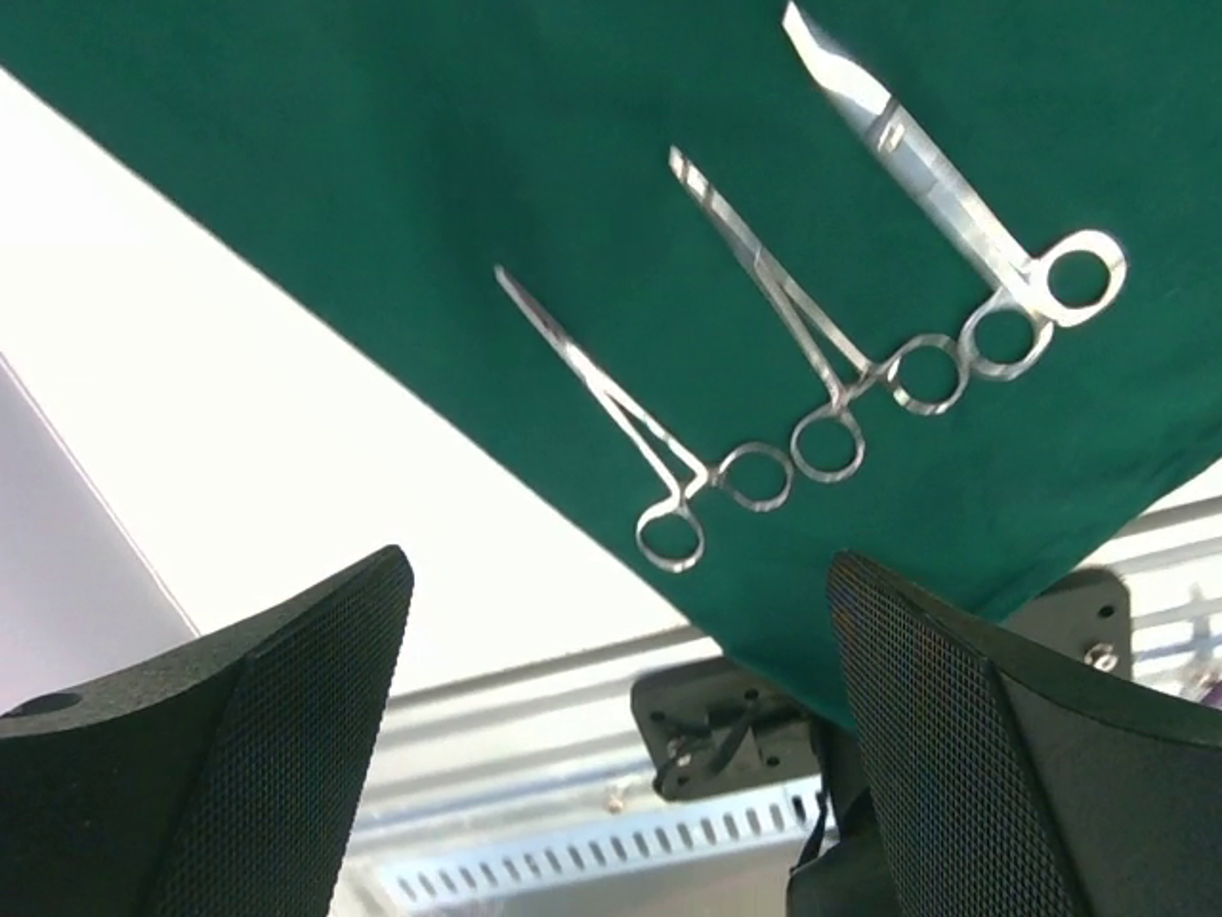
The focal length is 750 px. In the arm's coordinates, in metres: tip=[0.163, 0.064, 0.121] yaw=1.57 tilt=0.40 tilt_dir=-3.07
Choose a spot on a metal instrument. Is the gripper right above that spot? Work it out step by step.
Metal instrument: pixel (617, 402)
Spot straight below the gripper: (631, 371)
Offset right in the image ≈ -0.004 m
Offset up in the image ≈ -0.011 m
Image right, in the arm's axes = (cos(yaw), sin(yaw)) = (cos(1.57), sin(1.57)) = (0.001, 1.000)
Image up, in the arm's axes = (-sin(yaw), cos(yaw)) = (-1.000, 0.001)
Move = offset right · image right + offset up · image up = -0.004 · (0.001, 1.000) + (-0.011) · (-1.000, 0.001) = (0.011, -0.004) m
Target = tip + move = (0.163, 0.064) + (0.011, -0.004) = (0.174, 0.060) m
Distance to move = √(0.011² + (-0.004)²) = 0.012 m
Lined up (within 0.02 m)? 0.012 < 0.02, so yes
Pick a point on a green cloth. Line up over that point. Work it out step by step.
Green cloth: pixel (379, 148)
Spot straight below the gripper: (631, 371)
Offset right in the image ≈ -0.076 m
Offset up in the image ≈ 0.070 m
Image right, in the arm's axes = (cos(yaw), sin(yaw)) = (cos(1.57), sin(1.57)) = (0.001, 1.000)
Image up, in the arm's axes = (-sin(yaw), cos(yaw)) = (-1.000, 0.001)
Move = offset right · image right + offset up · image up = -0.076 · (0.001, 1.000) + 0.070 · (-1.000, 0.001) = (-0.070, -0.076) m
Target = tip + move = (0.163, 0.064) + (-0.070, -0.076) = (0.093, -0.012) m
Distance to move = √((-0.070)² + (-0.076)²) = 0.103 m
Already lined up (within 0.02 m)? 0.103 ≥ 0.02, so no
